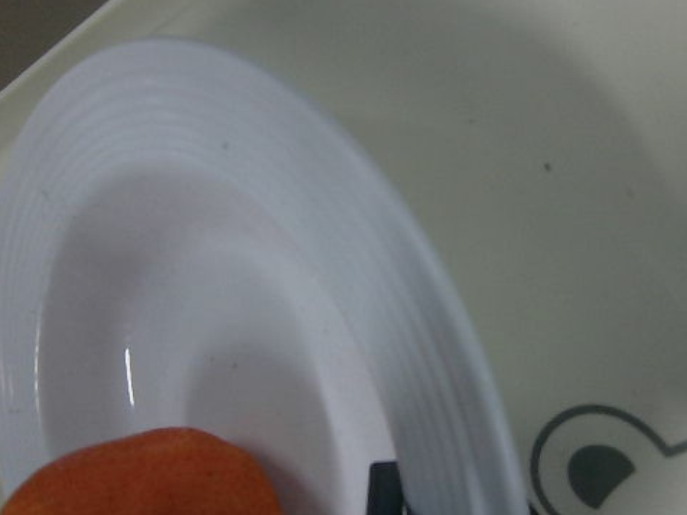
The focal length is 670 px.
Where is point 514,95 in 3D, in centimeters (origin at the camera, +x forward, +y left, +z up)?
(16.8, -4.3, 4.1)

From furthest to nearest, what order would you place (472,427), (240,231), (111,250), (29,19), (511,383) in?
(29,19) > (111,250) > (240,231) > (511,383) > (472,427)

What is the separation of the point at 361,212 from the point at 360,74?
7.3 centimetres

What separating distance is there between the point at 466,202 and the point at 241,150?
60 mm

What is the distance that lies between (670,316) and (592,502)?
0.05 meters

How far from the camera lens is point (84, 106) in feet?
0.65

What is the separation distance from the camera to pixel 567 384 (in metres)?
0.16

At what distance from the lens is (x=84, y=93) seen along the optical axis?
19.5 centimetres

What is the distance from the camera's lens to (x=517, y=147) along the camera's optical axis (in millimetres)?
168

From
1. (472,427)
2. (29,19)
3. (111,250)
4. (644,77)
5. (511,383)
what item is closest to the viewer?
(472,427)

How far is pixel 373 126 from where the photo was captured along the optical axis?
19.0 cm

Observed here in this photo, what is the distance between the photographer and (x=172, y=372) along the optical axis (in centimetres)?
23.6

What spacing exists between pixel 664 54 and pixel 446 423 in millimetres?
97

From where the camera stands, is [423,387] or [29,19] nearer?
[423,387]

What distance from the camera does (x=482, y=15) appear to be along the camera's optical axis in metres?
0.17

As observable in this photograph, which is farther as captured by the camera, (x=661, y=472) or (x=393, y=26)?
(x=393, y=26)

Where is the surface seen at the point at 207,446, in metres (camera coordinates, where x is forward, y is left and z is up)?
(0.204, 0.041, -0.057)

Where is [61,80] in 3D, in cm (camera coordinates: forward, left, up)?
(20.1, 8.1, 5.1)

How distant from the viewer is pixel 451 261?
0.18 m

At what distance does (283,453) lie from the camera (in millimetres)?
213

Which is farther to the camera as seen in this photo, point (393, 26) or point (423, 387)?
point (393, 26)

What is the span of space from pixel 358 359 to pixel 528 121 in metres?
0.08

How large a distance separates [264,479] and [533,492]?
0.08 m
